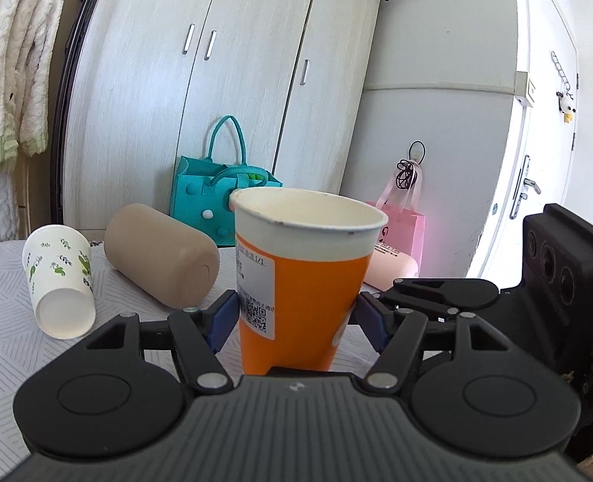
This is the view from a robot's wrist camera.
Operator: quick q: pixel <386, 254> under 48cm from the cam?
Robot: yes
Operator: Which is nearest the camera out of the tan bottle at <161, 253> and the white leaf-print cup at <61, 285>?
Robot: the white leaf-print cup
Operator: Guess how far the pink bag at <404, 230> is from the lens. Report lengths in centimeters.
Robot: 86.0cm
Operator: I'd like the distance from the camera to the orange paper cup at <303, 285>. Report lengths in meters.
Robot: 0.121m
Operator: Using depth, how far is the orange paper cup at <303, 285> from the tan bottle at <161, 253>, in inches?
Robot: 6.0in
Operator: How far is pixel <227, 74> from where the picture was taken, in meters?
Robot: 0.763m
